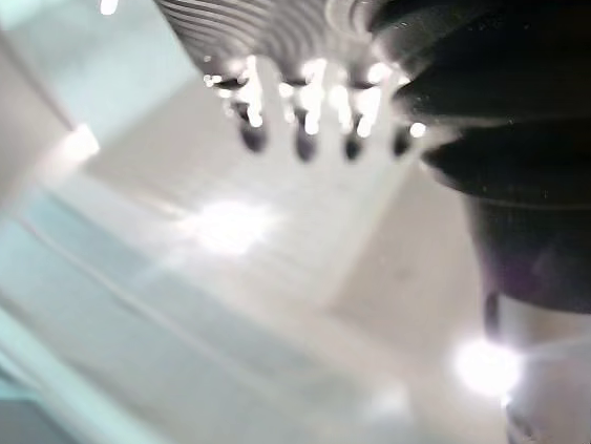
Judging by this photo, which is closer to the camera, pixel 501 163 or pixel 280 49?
pixel 501 163

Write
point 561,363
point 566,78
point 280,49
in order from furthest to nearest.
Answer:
point 280,49 > point 561,363 > point 566,78

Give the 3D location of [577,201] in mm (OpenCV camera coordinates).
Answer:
(46, -3, 49)

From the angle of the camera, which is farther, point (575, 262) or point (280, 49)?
point (280, 49)

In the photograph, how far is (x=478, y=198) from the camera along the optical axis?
0.060m

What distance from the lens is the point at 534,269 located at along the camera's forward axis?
0.189 ft

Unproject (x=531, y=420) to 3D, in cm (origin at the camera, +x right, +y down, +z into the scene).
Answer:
(6.6, 5.5, 8.4)

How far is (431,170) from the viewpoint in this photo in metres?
0.067

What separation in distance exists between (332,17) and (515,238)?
58 millimetres

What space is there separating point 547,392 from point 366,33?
9.4 cm

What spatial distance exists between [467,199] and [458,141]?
0.039ft

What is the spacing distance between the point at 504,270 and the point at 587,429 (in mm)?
54

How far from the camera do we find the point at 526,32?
4.6cm

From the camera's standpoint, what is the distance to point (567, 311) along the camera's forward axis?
57 millimetres

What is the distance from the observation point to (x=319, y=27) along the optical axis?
76 mm

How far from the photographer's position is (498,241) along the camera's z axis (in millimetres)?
60

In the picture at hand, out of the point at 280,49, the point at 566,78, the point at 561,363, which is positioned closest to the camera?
the point at 566,78

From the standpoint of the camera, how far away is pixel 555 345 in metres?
0.063

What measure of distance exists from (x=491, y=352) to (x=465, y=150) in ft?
0.174

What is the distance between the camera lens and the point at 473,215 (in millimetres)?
63

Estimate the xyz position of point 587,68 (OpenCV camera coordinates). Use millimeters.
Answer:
(43, -22, 44)

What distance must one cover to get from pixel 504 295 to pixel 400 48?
5.3 cm
